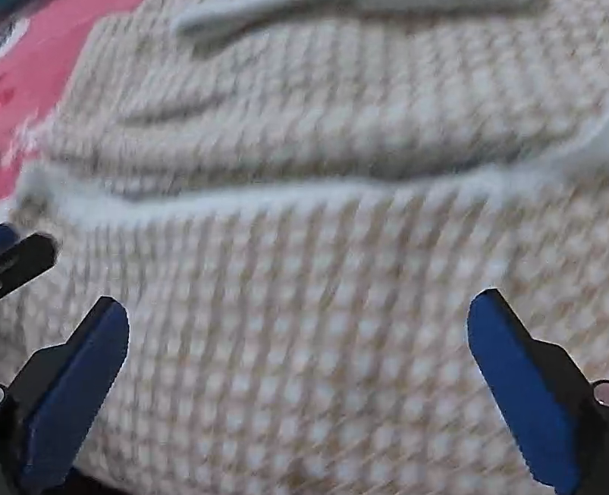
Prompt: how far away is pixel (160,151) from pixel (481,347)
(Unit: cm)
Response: 19.6 centimeters

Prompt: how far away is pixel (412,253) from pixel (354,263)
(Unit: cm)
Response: 2.4 centimeters

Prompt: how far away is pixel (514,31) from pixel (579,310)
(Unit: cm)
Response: 13.4 centimeters

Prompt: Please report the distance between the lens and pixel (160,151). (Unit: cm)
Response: 24.1 centimeters

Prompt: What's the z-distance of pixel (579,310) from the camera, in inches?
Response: 5.7 inches

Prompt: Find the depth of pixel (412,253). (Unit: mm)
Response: 183 millimeters

